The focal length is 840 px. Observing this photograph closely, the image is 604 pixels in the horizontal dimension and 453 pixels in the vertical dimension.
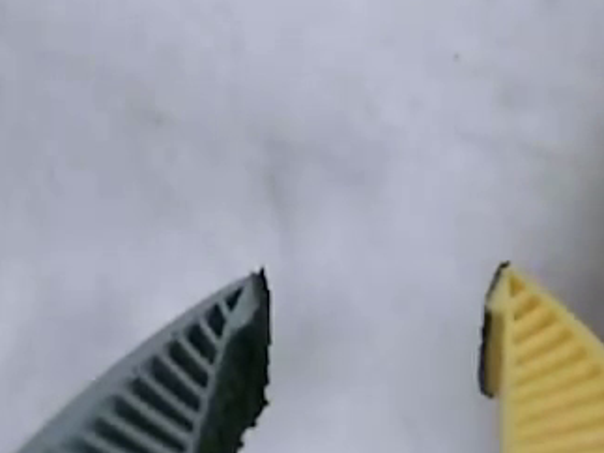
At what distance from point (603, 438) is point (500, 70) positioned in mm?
75

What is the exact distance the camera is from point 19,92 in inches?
5.91

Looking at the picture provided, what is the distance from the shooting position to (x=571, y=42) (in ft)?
0.48

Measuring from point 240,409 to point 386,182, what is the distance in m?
0.05

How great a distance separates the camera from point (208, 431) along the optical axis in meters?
0.10

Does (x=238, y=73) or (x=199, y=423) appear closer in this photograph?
(x=199, y=423)

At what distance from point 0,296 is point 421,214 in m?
0.08

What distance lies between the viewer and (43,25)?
14.8 centimetres

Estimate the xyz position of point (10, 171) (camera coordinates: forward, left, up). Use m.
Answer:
(0.152, 0.052, 0.010)

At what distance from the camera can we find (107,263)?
0.504ft

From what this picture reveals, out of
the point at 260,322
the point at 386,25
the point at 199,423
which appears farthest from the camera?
the point at 386,25

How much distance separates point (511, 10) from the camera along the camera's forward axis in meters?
0.15

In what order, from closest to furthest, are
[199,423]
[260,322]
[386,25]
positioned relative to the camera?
[199,423], [260,322], [386,25]

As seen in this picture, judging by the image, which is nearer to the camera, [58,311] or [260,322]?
[260,322]

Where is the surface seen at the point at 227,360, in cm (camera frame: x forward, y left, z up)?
(11.1, 1.0, -1.7)

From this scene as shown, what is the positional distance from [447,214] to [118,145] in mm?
60

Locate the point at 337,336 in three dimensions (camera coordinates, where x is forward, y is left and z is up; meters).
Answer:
(0.154, -0.006, -0.020)

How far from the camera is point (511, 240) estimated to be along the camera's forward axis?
5.95 inches

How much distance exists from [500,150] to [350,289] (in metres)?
0.04

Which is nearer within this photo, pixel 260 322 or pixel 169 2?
pixel 260 322

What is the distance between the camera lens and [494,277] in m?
0.14

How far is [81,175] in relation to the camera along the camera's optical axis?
0.15m
